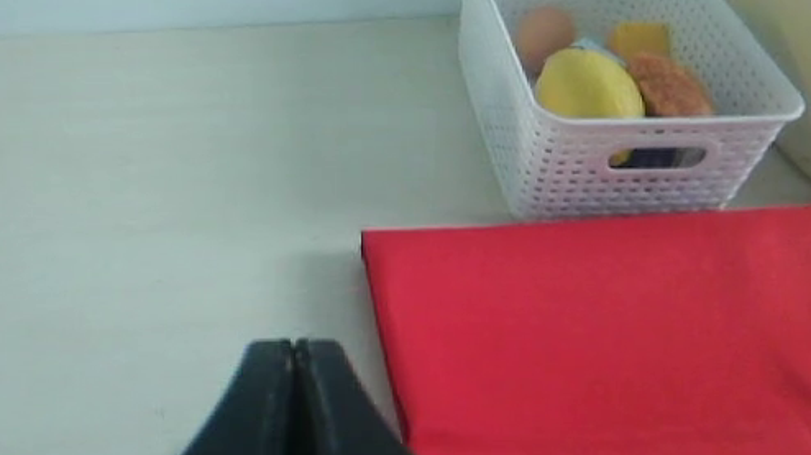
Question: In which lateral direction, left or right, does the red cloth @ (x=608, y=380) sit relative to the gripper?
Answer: right

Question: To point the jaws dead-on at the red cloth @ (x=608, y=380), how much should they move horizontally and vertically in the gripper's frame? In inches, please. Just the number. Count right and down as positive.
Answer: 6.0, 6.2

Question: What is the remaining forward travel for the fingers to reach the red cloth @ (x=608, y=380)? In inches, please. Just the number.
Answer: 9.3

